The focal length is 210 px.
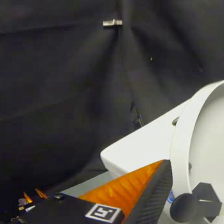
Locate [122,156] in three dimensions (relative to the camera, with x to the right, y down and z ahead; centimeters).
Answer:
(1.2, 8.4, 35.1)

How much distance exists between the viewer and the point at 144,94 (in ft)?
4.227

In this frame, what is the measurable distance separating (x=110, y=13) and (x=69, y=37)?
301 millimetres

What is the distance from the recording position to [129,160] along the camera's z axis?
0.337 metres

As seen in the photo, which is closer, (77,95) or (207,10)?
(207,10)

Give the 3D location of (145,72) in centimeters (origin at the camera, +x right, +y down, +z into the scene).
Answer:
(19.4, -26.7, 121.7)

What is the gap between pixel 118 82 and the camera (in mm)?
1312

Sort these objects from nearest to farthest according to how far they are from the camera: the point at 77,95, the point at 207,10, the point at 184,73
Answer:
the point at 207,10
the point at 184,73
the point at 77,95

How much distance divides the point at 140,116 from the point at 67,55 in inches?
25.27

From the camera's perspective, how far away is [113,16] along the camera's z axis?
3.760ft

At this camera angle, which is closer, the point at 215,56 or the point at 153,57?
the point at 215,56

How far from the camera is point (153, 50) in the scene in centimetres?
110.1

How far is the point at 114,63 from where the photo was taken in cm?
125.9

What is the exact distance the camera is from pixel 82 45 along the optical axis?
112.9 cm

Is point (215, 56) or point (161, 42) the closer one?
point (215, 56)

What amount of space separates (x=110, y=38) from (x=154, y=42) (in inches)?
11.06

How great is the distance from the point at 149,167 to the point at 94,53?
1.113m

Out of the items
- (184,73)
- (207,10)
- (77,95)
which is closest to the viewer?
(207,10)

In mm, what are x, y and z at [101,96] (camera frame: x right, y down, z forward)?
(-63, -105, 1281)

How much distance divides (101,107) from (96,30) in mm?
506

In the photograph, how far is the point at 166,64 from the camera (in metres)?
1.071

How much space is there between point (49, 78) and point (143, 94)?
22.87 inches

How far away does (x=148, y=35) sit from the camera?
1085mm
